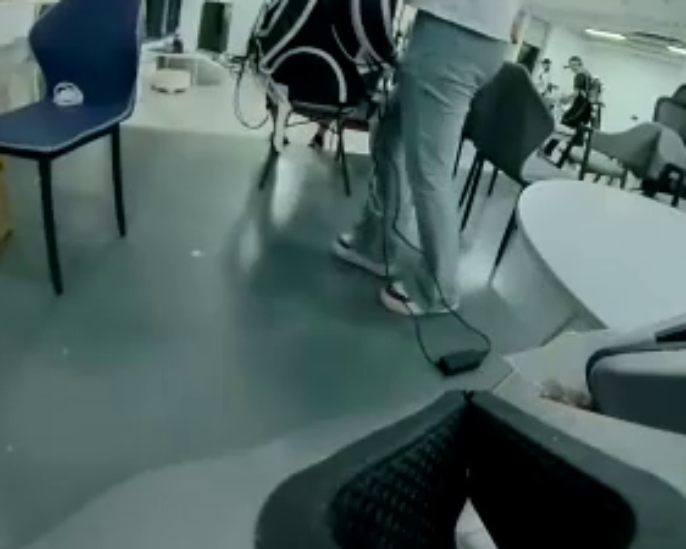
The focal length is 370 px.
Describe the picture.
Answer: A tilted, slightly blurry indoor view shows a person standing among chairs and a white table, with dark gripper parts in the foreground.
Is pixel (230, 291) or the person near (457, 13) the nearer one?
Answer: person near (457, 13)
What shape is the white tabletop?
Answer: Rounded
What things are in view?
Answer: There are chairs, a white table, a standing person, a black bag with pale trim, a cable with a black adapter-like block, and people in the background.
